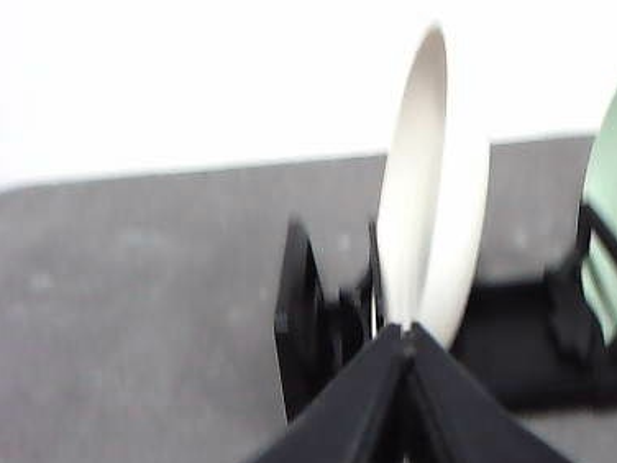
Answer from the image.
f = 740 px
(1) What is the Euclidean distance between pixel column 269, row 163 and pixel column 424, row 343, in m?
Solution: approx 0.693 metres
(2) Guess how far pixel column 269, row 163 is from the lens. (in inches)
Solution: It's about 31.6 inches away.
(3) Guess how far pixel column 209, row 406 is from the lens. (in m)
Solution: Around 0.453 metres.
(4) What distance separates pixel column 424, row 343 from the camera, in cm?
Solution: It's about 11.9 centimetres away.
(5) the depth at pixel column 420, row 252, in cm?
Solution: Looks like 40.2 centimetres.
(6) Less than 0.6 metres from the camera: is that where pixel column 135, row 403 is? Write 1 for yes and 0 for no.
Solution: 1
